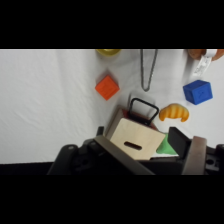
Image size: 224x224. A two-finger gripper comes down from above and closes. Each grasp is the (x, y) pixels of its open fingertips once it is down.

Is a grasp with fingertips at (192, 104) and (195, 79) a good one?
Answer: Yes

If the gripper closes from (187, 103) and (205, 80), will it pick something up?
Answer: Yes

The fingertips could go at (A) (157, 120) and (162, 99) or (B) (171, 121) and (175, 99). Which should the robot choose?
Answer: B

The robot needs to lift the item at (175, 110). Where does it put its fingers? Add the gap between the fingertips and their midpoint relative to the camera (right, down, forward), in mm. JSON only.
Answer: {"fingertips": [[172, 119], [177, 101]], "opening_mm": 75, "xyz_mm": [236, -10, 458]}

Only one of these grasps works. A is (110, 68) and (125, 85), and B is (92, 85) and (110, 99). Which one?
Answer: B

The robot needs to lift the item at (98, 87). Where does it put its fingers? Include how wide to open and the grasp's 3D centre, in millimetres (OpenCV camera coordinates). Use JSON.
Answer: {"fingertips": [[98, 94], [116, 78]], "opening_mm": 80, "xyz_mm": [-18, -89, 403]}

